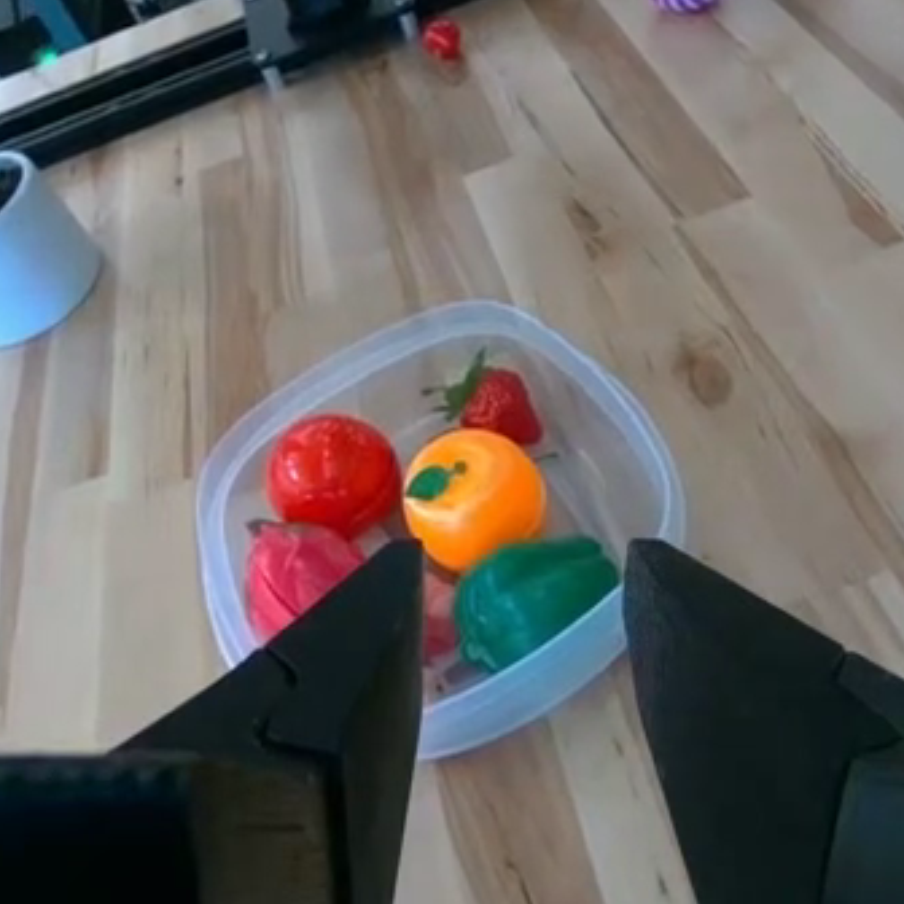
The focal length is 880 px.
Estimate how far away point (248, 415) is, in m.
0.424
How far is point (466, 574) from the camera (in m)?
0.294
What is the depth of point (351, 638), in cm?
7.7
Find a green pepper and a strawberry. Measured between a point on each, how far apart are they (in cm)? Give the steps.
Green pepper: pixel (534, 601), depth ≈ 27.3 cm
Strawberry: pixel (499, 402), depth ≈ 35.6 cm
Difference in the image plane ≈ 6.6 cm
Depth difference = 35.6 - 27.3 = 8.3 cm
Distance = √(difference in the image plane² + depth difference²) = √(6.6² + 8.3²) = 10.6 cm
